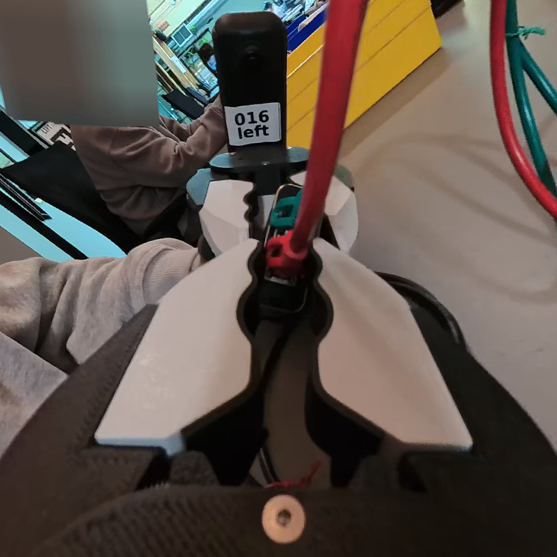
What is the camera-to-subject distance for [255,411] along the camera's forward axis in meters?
0.078

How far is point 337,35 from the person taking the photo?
6.5 centimetres

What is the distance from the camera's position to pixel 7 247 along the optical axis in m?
3.605

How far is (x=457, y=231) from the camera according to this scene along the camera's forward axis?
0.234 metres

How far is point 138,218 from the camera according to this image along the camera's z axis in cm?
120.0

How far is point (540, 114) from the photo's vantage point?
25.3 cm

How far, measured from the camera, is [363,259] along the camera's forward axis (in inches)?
10.97

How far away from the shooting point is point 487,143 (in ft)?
0.892

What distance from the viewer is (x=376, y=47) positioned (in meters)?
0.446
